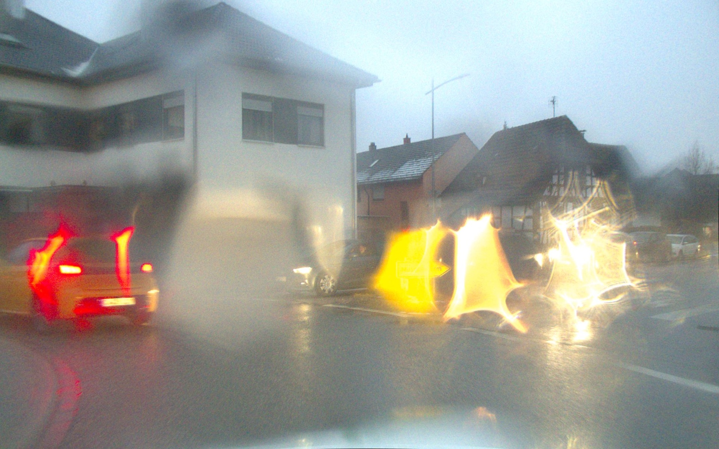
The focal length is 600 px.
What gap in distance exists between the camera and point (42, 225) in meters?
19.2

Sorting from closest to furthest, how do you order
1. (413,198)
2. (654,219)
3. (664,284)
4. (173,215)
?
(664,284)
(173,215)
(413,198)
(654,219)

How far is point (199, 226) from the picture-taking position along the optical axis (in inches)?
838

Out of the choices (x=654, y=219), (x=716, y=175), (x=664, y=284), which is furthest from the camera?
(x=654, y=219)

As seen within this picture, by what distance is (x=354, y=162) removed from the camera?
25.9 meters

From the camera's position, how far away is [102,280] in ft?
29.4

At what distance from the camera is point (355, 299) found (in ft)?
43.1

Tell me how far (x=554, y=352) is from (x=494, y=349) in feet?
2.55

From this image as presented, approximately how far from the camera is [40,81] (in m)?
24.8

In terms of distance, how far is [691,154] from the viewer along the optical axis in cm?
4013

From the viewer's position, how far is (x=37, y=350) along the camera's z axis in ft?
25.0

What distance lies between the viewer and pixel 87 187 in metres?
26.0

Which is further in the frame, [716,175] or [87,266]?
[716,175]

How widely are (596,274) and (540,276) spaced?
1825mm

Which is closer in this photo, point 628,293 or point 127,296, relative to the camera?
point 127,296

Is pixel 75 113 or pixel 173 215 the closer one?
pixel 173 215

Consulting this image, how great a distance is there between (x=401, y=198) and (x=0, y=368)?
4432 centimetres

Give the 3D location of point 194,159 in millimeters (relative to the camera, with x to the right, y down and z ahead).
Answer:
(-6097, -2078, 21642)

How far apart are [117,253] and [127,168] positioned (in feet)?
53.1

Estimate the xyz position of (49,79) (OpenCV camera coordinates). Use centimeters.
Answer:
(-1295, -552, 2482)

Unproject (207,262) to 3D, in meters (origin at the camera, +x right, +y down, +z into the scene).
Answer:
(-5.59, 1.40, 21.45)

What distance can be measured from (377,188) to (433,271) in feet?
131

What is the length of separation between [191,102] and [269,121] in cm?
308
